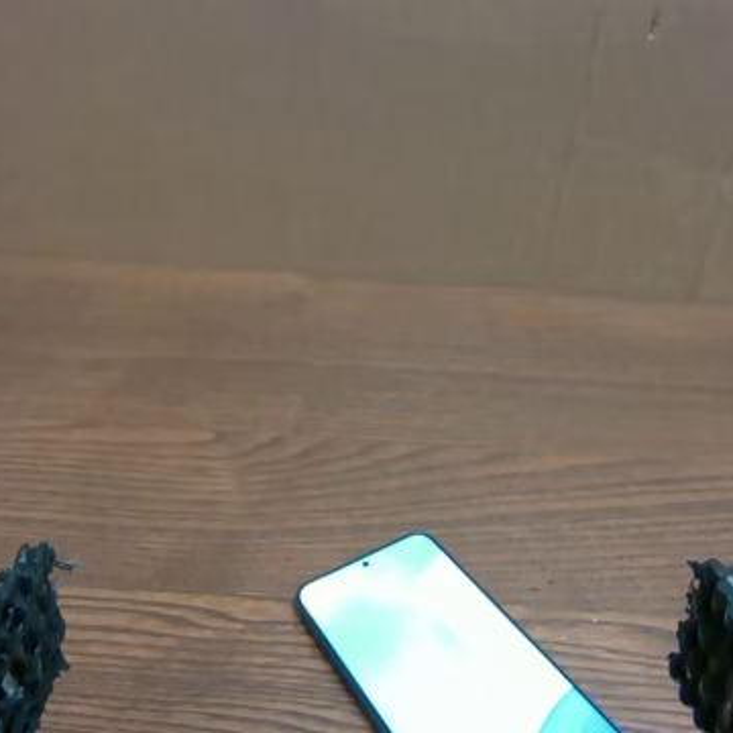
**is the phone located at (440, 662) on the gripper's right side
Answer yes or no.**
yes

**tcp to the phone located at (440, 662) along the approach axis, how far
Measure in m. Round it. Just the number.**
0.12

